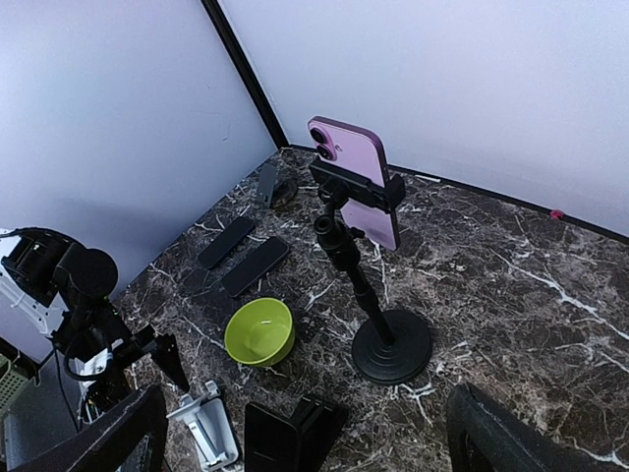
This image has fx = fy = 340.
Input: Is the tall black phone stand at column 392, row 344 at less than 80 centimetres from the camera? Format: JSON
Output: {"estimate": true}
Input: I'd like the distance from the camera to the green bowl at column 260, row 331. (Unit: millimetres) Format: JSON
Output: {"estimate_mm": 521}
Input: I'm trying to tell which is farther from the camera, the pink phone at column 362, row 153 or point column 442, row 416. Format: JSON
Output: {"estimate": "point column 442, row 416"}
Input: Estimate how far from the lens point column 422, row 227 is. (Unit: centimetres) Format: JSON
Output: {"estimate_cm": 56.8}
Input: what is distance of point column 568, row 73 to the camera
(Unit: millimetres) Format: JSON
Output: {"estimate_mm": 326}
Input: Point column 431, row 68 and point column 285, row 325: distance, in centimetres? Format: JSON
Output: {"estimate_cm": 49.0}
